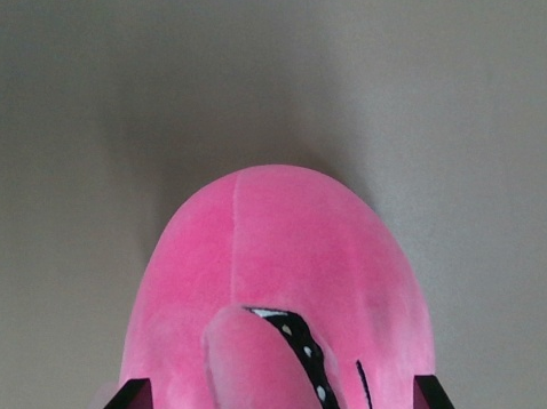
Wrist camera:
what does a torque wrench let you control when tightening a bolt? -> the tightening torque
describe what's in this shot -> A rounded pink plush item with a black, white-spotted patch sits on a plain grey surface, with dark gripper tips at the bottom corners.
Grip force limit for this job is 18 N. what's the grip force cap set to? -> The grip force is capped at 18 N.
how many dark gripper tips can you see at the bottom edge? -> two
I need the actual distance from pixel [294, 283] to the toy at [287, 323], not the on-screen one. Answer in metres. -> Roughly 0.017m.
